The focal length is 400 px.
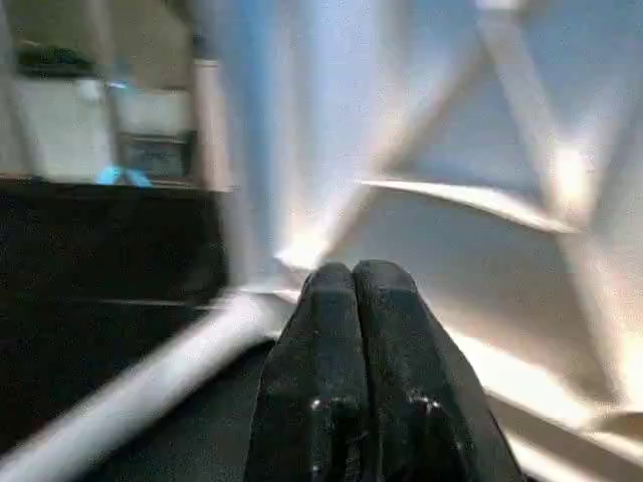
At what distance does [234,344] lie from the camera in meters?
0.333

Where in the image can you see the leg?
(150, 391)
